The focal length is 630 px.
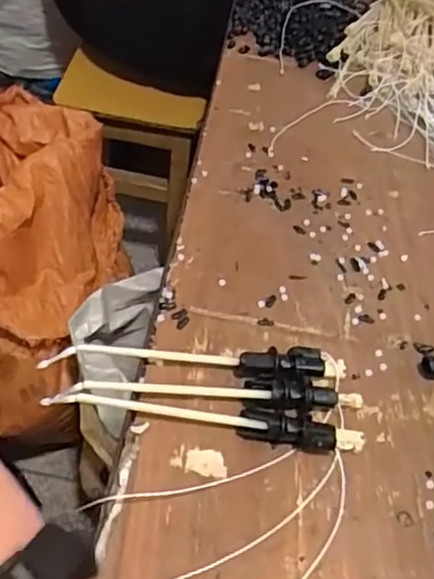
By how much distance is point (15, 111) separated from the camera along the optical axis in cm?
95.0

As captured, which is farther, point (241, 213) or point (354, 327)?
point (241, 213)

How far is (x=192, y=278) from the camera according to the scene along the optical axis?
0.54 meters

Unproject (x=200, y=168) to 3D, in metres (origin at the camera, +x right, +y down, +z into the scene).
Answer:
(-0.016, -0.121, 0.624)

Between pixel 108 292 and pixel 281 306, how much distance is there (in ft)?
1.00

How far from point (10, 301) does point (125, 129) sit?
0.34 m

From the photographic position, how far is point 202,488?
42.4 centimetres

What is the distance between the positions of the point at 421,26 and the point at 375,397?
20.76 inches

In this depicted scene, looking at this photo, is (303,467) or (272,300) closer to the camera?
(303,467)

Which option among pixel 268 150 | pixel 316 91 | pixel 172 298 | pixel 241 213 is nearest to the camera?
pixel 172 298

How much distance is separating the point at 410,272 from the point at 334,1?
0.49 meters

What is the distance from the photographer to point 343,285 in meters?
0.55

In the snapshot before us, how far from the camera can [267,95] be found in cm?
71.4

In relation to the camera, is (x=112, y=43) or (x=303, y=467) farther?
(x=112, y=43)

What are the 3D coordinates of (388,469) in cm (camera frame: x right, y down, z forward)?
(12.1, 12.6, 45.8)

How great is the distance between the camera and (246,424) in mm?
447

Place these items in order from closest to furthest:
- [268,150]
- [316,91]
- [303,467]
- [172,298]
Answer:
[303,467] < [172,298] < [268,150] < [316,91]

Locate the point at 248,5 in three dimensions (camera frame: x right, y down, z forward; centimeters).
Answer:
(4.4, -39.0, 83.9)

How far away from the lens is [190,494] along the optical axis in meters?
0.42

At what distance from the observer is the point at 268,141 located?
66.4 centimetres

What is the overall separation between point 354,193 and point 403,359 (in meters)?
0.19

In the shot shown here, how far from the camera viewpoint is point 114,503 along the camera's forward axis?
40.5 cm

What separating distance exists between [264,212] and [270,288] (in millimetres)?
94
